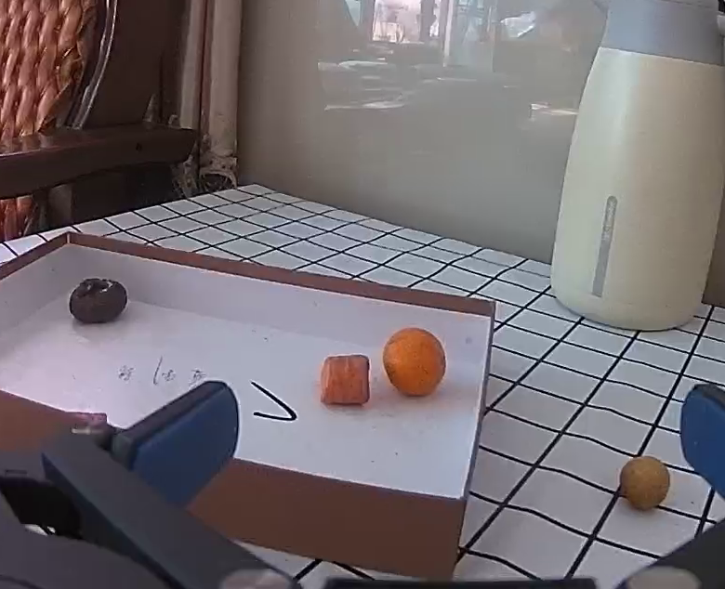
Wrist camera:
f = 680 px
Query: How far off is the small tan fruit near (x=644, y=481) from whoever took this picture? Write numbers in words.
Result: thirty-one centimetres
Query: How far off is the orange fruit near (x=415, y=360) from whoever took this picture? Write numbers in words.
Result: forty centimetres
Query: How far off is the dark fruit near (x=98, y=300) from whoever took this picture? Write numbers in words.
Result: forty-seven centimetres
Query: How far off is the chunk near (x=345, y=381) from whoever took this picture? Write numbers in words.
Result: thirty-nine centimetres
Query: How far off is the tray near (x=340, y=509) from whoever took this picture? Write numbers in words.
Result: twenty-seven centimetres
Query: How far off is the surface at (x=58, y=403) from whoever took this picture? Write numbers in words.
Result: thirty-eight centimetres
Query: Tell me the distance from the viewpoint to the surface at (x=259, y=326). Write numbers in words.
Result: forty-nine centimetres
